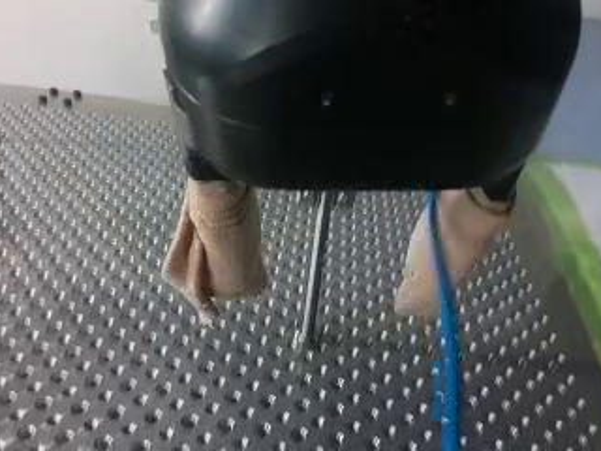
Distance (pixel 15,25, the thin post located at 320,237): 39.7 inches.
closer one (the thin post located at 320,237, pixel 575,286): The thin post located at 320,237.
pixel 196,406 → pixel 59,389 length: 3.1 inches.
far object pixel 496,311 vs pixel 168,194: Pixel 168,194.
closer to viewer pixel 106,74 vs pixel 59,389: Pixel 59,389.
